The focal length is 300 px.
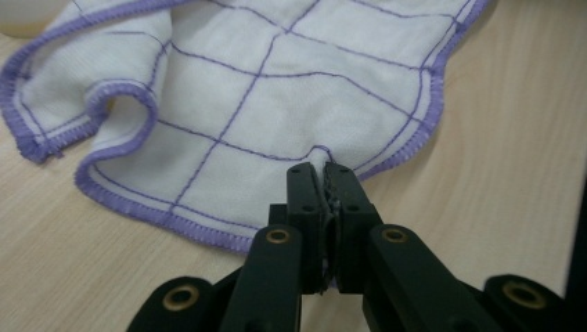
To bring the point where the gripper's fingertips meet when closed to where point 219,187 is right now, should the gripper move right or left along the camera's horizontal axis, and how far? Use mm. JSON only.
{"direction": "left", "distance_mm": 37}

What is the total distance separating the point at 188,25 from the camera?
173 millimetres

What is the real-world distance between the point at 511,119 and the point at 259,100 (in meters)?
0.125

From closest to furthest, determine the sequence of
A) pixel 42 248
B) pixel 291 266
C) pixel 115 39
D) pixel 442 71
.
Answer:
pixel 291 266, pixel 42 248, pixel 115 39, pixel 442 71

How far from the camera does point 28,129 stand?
132 mm

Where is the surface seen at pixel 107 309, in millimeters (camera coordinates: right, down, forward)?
(-68, 52, 108)

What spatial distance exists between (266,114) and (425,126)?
0.072 m

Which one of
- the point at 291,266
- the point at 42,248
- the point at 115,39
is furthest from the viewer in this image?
the point at 115,39

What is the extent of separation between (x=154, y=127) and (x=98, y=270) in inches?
2.38

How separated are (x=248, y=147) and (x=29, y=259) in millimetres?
96

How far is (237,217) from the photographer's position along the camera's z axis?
3.99 inches

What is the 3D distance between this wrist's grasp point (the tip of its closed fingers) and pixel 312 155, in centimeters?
1.2

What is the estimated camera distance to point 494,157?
0.138 metres

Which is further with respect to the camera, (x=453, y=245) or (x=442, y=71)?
(x=442, y=71)

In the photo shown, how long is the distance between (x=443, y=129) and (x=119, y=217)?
0.146 meters

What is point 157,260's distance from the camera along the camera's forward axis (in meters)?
0.111

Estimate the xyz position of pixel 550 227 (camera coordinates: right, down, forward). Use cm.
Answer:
(10.5, 2.5, 12.2)

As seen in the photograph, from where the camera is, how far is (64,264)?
0.116m

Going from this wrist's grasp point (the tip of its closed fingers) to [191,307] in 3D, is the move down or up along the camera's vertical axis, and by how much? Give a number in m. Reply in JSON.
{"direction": "down", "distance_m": 0.019}

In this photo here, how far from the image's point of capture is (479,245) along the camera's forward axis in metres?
0.119

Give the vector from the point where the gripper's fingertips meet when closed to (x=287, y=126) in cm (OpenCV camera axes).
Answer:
(-1.2, -2.5, 1.8)

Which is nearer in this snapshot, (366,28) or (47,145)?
(47,145)

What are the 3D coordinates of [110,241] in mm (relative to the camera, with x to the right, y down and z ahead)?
(-74, 30, 120)

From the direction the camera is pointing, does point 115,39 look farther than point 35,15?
No

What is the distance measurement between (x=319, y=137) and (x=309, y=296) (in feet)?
0.198

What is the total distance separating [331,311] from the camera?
107 millimetres

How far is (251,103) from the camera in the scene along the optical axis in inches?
5.61
